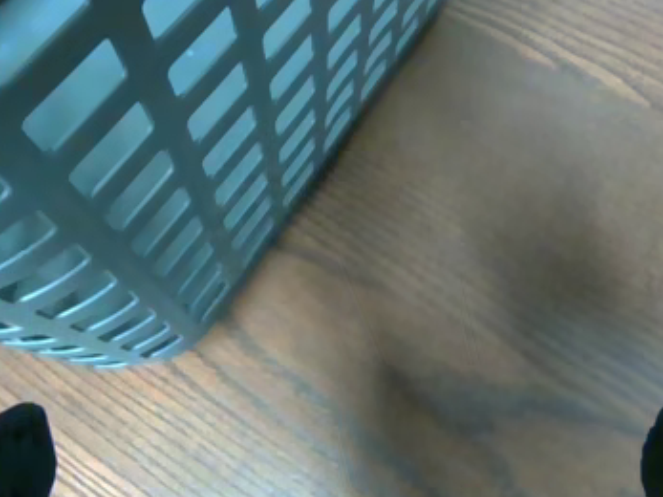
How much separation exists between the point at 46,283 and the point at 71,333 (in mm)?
38

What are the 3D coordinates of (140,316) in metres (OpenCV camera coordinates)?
(-0.069, 0.025, 0.228)

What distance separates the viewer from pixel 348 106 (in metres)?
0.305

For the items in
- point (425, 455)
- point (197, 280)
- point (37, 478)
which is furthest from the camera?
point (425, 455)

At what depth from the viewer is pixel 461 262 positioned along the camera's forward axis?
0.330 meters

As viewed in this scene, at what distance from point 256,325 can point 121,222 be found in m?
0.160

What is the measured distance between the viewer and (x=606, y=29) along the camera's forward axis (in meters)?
0.387

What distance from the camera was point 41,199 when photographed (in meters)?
0.139

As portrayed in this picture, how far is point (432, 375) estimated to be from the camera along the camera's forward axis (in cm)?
30.8

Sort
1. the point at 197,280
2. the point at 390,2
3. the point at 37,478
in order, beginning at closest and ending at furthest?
the point at 37,478
the point at 197,280
the point at 390,2

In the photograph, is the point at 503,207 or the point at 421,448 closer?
the point at 421,448

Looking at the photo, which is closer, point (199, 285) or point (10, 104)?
point (10, 104)

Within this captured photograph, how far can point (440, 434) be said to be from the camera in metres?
0.297

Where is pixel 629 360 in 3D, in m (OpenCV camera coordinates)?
(0.147, 0.055, 0.305)

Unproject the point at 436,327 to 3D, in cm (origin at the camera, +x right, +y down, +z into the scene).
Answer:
(5.3, 4.0, 31.7)

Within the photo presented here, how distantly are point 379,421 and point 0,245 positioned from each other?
0.657 ft

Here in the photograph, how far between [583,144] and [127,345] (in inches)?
10.58

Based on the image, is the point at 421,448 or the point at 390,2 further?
the point at 421,448

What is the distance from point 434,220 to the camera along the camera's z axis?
1.118 feet

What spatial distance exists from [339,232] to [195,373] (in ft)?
0.344

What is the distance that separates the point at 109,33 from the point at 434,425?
0.235 m

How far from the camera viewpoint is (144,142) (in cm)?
16.0

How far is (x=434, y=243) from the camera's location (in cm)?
33.5
